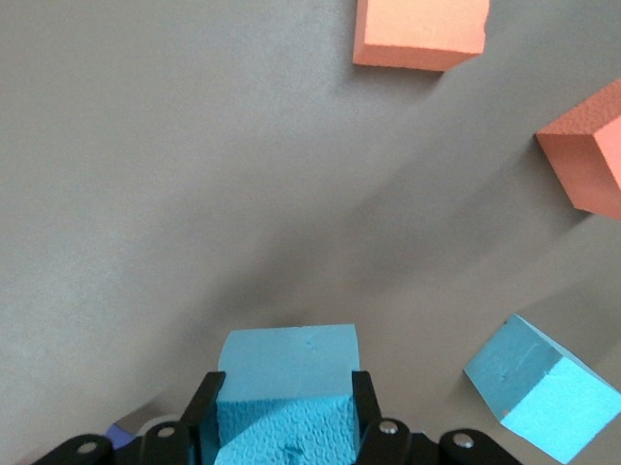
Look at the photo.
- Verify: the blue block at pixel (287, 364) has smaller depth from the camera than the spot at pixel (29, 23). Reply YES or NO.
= YES.
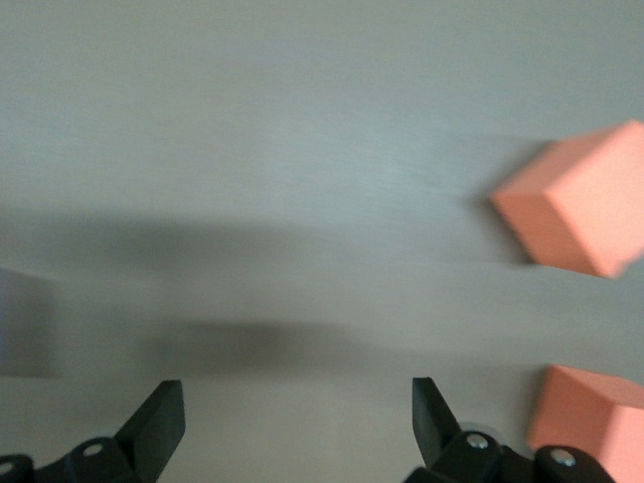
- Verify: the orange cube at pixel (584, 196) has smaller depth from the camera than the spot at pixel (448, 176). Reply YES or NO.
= YES.
